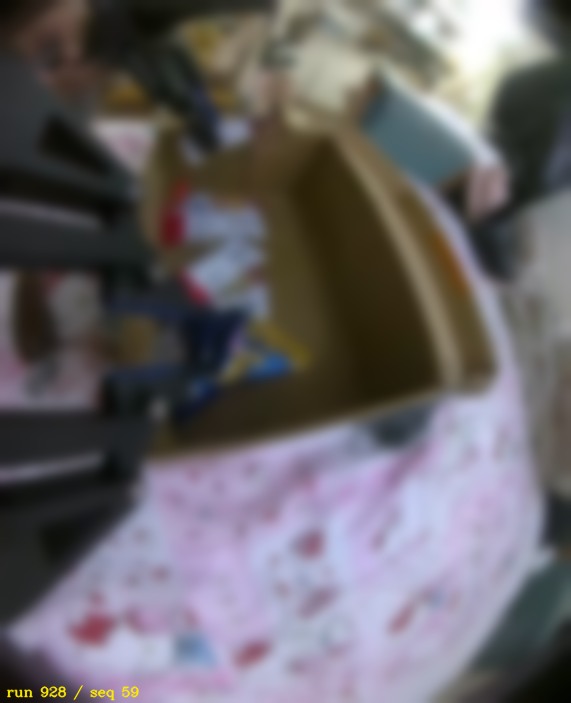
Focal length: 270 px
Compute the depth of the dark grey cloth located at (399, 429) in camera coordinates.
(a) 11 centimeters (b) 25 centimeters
(b)
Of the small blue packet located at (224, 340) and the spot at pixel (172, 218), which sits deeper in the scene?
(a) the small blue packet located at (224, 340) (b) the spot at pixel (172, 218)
(b)
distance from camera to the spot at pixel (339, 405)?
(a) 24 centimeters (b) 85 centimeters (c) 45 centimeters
(a)
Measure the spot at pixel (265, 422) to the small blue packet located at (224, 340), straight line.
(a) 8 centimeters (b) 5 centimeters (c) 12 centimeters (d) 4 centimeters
(c)
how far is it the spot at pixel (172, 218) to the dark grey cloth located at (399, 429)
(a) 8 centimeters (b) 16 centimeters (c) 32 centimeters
(c)
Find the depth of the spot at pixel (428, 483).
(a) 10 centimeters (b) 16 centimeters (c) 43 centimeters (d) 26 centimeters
(d)
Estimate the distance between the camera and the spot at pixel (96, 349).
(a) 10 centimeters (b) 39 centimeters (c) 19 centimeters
(c)
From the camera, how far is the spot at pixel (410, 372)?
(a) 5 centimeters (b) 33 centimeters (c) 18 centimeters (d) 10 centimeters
(c)
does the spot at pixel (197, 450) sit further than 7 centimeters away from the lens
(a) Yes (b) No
(a)
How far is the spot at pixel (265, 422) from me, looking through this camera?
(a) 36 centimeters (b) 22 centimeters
(b)
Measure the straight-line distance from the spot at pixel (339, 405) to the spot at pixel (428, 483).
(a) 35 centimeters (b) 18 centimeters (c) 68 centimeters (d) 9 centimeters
(b)
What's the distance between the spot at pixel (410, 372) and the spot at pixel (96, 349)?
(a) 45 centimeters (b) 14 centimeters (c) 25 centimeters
(c)
